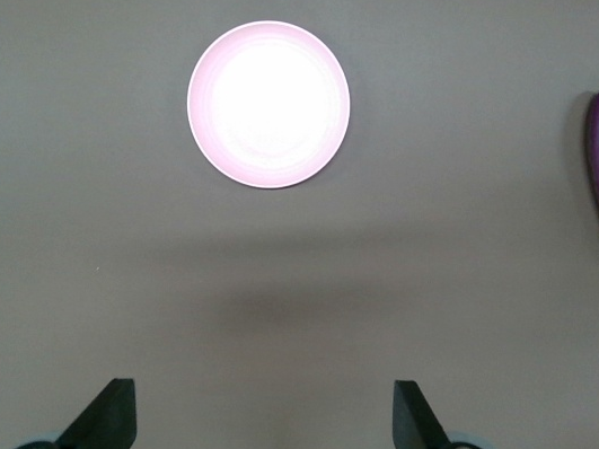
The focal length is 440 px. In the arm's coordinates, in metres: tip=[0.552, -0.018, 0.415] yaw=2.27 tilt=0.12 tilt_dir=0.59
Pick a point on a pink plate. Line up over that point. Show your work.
Pink plate: at (269, 96)
Going straight down, the gripper lands at: (289, 206)
Error right in the picture ≈ -0.023 m
Error up in the picture ≈ 0.140 m
Picture right, in the arm's axes = (cos(yaw), sin(yaw)) = (cos(2.27), sin(2.27)) = (-0.644, 0.765)
Picture up, in the arm's axes = (-sin(yaw), cos(yaw)) = (-0.765, -0.644)
Move = error right × picture right + error up × picture up = -0.023 × (-0.644, 0.765) + 0.140 × (-0.765, -0.644) = (-0.092, -0.108) m
Target = tip + move = (0.552, -0.018) + (-0.092, -0.108) = (0.460, -0.126) m
Distance to move = √((-0.092)² + (-0.108)²) = 0.142 m
Lined up already (within 0.02 m)? 0.142 ≥ 0.02, so no
